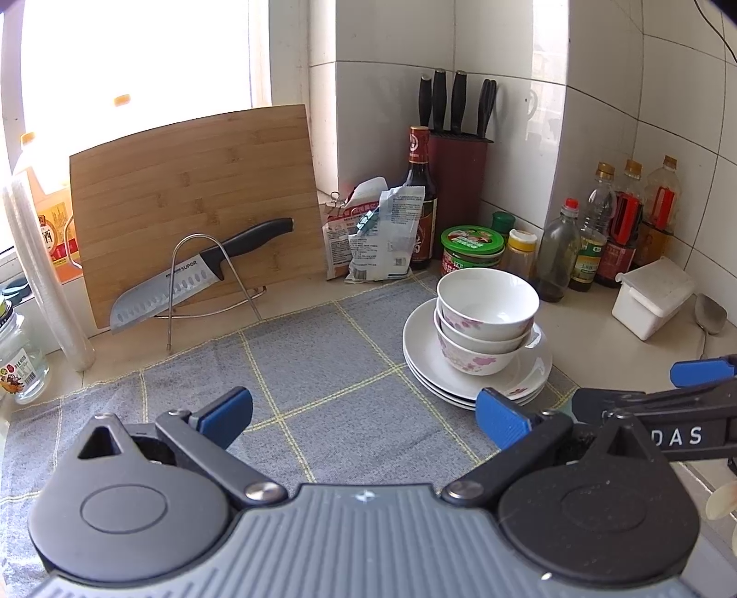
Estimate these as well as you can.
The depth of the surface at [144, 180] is 36 cm.
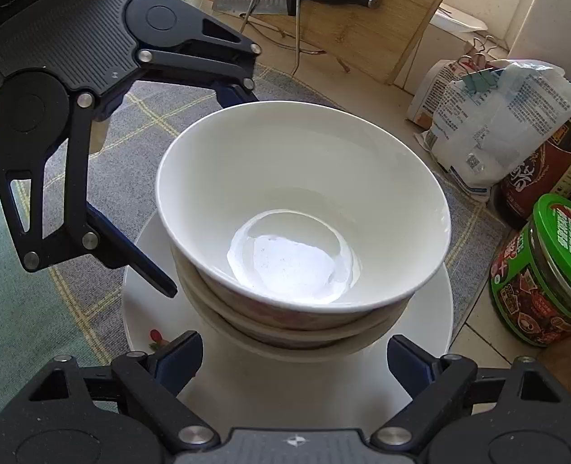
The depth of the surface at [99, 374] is 9 cm.
